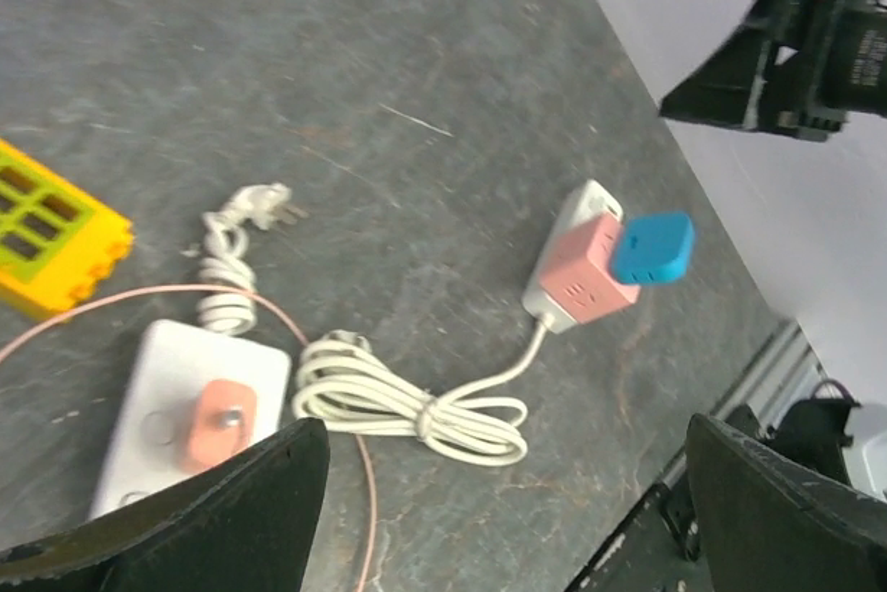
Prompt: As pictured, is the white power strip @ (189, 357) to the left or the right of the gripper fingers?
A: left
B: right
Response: A

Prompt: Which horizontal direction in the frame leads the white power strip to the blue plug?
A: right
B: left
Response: A

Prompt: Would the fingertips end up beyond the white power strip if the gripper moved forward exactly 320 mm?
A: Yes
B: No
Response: A

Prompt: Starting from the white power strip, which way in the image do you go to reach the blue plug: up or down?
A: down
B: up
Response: B

